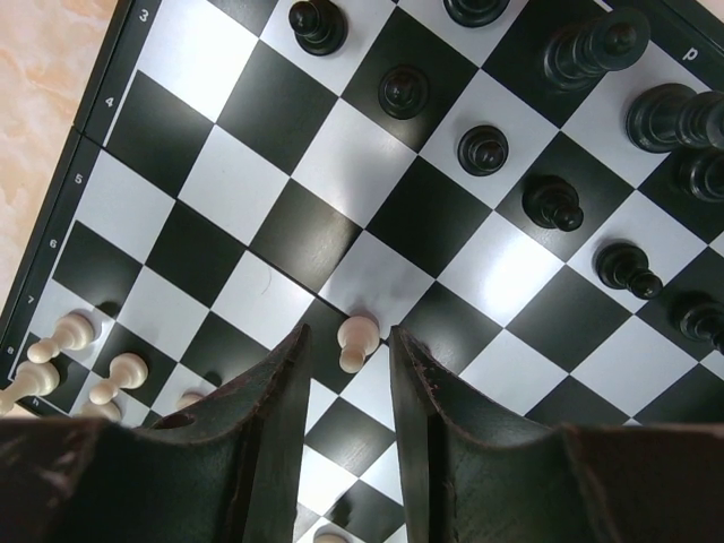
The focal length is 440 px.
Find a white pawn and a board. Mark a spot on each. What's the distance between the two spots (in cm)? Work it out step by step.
White pawn: pixel (358, 336), depth ≈ 16.2 cm
Board: pixel (238, 198), depth ≈ 16.0 cm
Offset in the image plane ≈ 6.6 cm
Depth offset = 16.2 − 16.0 = 0.2 cm
Total distance = √(offset in the image plane² + depth offset²) = √(6.6² + 0.2²) = 6.6 cm
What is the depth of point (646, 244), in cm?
14.6
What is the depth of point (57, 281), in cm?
18.4
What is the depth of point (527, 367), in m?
0.168
